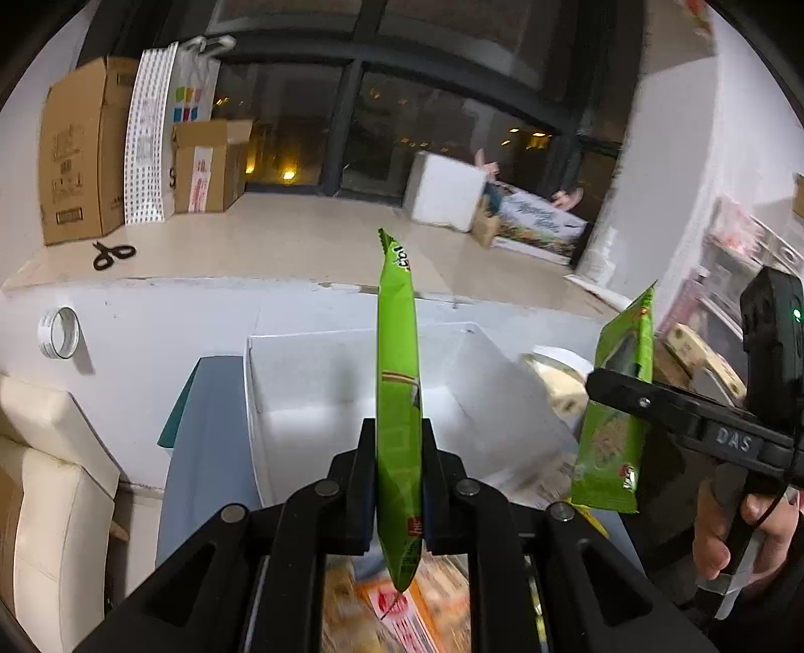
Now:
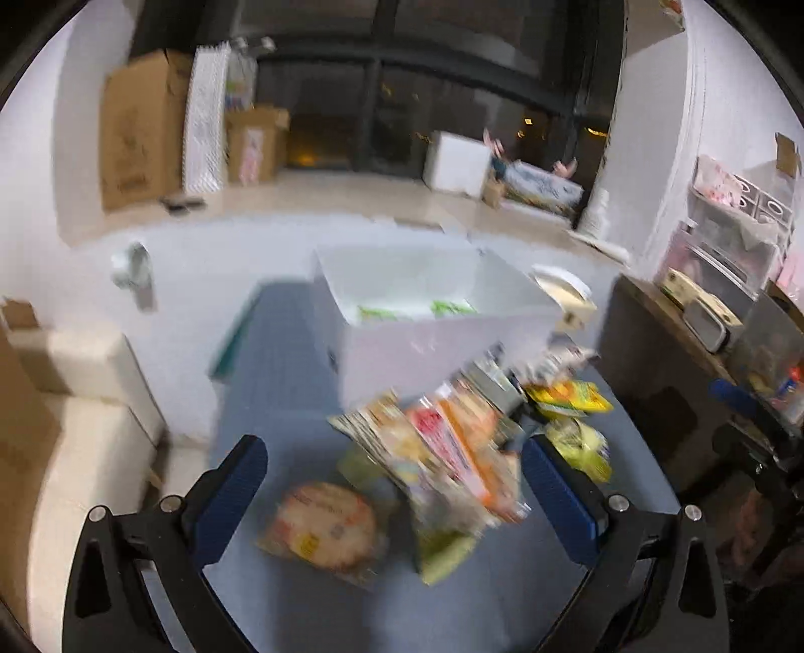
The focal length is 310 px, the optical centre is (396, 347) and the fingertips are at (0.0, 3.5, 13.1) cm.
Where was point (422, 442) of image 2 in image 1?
[382, 633]
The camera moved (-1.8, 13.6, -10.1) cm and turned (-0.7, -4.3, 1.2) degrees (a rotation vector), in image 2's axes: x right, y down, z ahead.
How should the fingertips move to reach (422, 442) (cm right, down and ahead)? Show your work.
In image 1: (382, 633)
Lens distortion: too large to triangulate
Depth ≈ 24.7 cm
Right of the camera ≈ 2.1 cm
Down from the camera ≈ 7.9 cm
Offset = (right, down, depth) - fingertips = (2.1, 7.9, 24.7) - (0.0, 3.5, 13.1) = (2.1, 4.4, 11.6) cm
If I closed now, would that point be between the fingertips? no
